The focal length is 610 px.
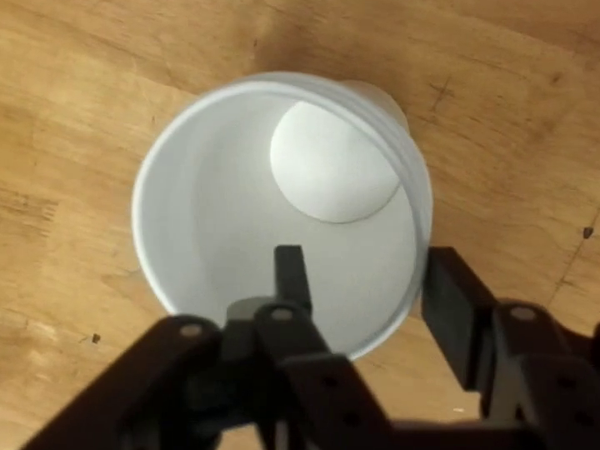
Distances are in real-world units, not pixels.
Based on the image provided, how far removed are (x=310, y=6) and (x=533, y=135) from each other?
0.406 ft

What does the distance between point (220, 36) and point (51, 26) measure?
8.2cm

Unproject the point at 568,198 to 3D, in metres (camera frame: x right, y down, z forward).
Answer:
(0.132, -0.013, 0.313)

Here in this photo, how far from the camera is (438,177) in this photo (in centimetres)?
30.9

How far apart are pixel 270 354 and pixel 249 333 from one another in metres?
0.01

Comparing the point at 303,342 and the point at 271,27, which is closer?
the point at 303,342

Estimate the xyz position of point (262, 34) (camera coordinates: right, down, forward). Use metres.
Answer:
(-0.018, -0.090, 0.285)

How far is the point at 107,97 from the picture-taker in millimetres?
296

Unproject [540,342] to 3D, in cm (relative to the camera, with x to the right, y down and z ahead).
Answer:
(4.5, 2.2, 12.1)

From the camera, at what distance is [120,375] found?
0.342 feet

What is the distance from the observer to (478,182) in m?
0.31

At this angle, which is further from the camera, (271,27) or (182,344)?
(271,27)

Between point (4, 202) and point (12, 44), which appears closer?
point (12, 44)

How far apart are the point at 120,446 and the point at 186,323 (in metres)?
0.03

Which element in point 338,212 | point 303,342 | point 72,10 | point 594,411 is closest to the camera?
point 594,411

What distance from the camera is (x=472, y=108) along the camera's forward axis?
0.30 meters

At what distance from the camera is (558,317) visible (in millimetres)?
335

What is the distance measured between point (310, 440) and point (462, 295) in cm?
7.0

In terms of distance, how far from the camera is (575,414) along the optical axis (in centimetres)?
9.4

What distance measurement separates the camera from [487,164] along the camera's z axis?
307mm

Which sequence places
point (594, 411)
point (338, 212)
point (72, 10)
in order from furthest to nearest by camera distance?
point (72, 10)
point (338, 212)
point (594, 411)

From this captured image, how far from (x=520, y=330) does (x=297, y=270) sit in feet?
0.17

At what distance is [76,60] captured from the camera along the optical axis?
0.949 feet
